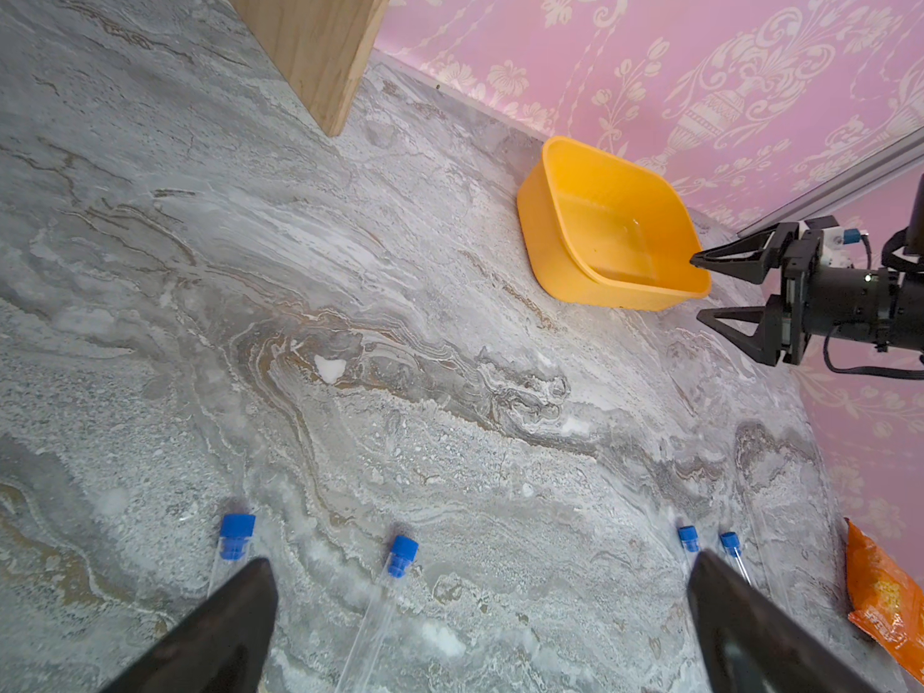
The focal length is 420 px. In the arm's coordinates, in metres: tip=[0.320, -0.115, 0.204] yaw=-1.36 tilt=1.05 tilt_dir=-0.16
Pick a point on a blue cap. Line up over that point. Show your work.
Blue cap: at (687, 533)
Where the gripper would land: (301, 569)
Gap right in the picture: about 0.348 m
Gap up in the picture: about 0.028 m
Picture right, in the arm's axes = (cos(yaw), sin(yaw)) = (cos(-1.36), sin(-1.36)) = (0.209, -0.978)
Picture up, in the arm's axes = (-sin(yaw), cos(yaw)) = (0.978, 0.209)
Move = gap right * picture right + gap up * picture up = 0.348 * (0.209, -0.978) + 0.028 * (0.978, 0.209) = (0.100, -0.334) m
Target = tip + move = (0.320, -0.115) + (0.100, -0.334) = (0.420, -0.449) m
Length of the move = sqrt(0.100^2 + (-0.334)^2) = 0.349 m
Lined up already (within 0.02 m)? 0.349 >= 0.02, so no
